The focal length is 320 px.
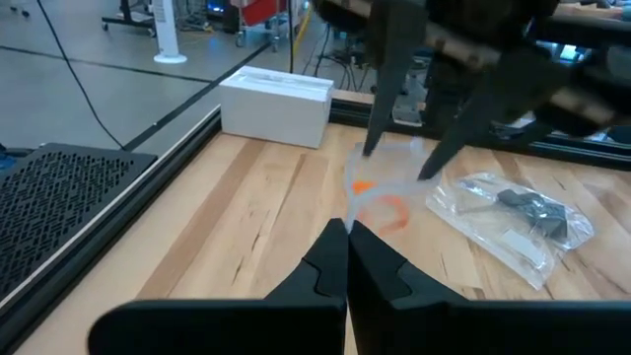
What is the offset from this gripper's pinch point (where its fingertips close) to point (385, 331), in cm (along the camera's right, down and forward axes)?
(0.3, 1.1, -4.7)

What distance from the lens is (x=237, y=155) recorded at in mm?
462

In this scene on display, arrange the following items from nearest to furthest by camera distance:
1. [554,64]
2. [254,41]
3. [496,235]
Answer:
[554,64]
[496,235]
[254,41]

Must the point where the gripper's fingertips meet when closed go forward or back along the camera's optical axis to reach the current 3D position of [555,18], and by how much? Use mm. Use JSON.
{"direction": "forward", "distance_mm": 41}

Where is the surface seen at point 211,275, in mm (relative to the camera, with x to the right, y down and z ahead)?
(-97, 86, 289)

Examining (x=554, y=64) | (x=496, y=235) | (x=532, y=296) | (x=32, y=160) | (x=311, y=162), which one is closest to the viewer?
(x=554, y=64)

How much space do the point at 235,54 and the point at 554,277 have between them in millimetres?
3759

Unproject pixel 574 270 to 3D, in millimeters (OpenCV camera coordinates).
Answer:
(278, 98, 343)

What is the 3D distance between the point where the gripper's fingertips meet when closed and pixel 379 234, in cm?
25.9

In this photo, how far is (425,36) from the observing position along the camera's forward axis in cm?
16.0

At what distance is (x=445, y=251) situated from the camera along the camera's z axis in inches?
13.63

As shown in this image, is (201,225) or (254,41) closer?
(201,225)

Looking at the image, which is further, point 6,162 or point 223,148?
point 6,162

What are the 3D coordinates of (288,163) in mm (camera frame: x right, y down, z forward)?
(-43, -25, 460)

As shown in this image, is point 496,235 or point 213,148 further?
point 213,148

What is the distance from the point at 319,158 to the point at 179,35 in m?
4.31

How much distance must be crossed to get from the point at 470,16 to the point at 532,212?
33.5 cm

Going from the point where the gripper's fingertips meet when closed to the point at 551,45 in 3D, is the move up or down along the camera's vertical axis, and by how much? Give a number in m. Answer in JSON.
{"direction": "up", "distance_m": 0.085}

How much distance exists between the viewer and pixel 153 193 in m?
0.37

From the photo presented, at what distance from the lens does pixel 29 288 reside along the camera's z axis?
24.2 centimetres

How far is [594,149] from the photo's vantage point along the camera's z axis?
571 mm

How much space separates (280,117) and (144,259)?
0.883 ft

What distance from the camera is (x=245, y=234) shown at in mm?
337

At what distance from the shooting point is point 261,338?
1.40 inches

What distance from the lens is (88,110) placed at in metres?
2.11

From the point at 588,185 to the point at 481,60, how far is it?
1.588ft

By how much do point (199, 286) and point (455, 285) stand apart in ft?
0.79
